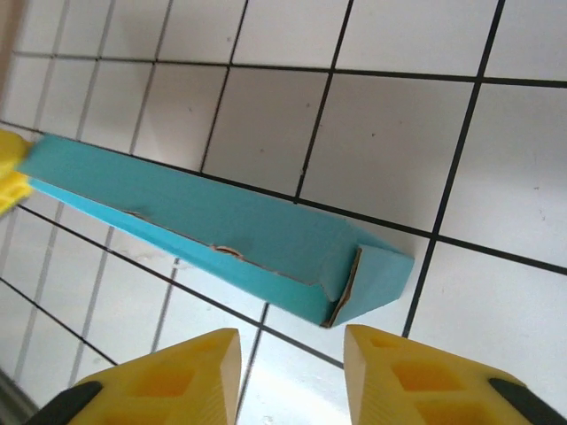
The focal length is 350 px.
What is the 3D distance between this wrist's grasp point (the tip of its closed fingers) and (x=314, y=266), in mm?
22

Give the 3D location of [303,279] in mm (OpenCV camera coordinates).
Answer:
(5, 17, 95)

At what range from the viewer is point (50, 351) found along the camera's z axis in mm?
392

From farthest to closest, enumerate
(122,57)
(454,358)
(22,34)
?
(22,34) > (122,57) > (454,358)

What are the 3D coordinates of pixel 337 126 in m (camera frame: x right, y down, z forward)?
(0.039, -0.065, 0.254)

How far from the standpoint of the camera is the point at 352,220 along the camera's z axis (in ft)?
0.792

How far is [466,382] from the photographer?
6.2cm

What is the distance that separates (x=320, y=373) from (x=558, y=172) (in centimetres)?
19.0

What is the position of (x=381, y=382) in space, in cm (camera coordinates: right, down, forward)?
(1.8, 3.0, 6.3)

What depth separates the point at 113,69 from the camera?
38.8 cm

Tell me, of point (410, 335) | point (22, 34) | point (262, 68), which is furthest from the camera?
point (22, 34)

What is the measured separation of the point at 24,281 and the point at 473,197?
1.634ft

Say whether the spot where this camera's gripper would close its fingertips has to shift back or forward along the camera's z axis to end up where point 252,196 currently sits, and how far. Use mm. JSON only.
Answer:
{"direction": "forward", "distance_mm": 29}

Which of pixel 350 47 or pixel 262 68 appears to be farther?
pixel 262 68

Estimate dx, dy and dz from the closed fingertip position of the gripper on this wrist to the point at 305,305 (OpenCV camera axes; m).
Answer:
(0.005, -0.007, 0.015)

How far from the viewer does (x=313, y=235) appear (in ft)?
0.342

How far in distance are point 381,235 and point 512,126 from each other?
99mm

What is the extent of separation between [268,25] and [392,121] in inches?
5.58

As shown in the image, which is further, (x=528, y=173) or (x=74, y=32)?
(x=74, y=32)

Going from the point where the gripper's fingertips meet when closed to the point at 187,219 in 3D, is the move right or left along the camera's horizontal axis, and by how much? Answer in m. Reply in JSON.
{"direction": "left", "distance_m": 0.036}

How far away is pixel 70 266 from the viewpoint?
389 millimetres

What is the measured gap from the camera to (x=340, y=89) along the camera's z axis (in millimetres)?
256

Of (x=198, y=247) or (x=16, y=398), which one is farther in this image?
(x=16, y=398)

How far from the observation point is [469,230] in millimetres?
207

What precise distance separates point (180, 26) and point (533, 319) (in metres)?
0.375

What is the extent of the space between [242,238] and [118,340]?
296 millimetres

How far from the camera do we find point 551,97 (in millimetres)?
195
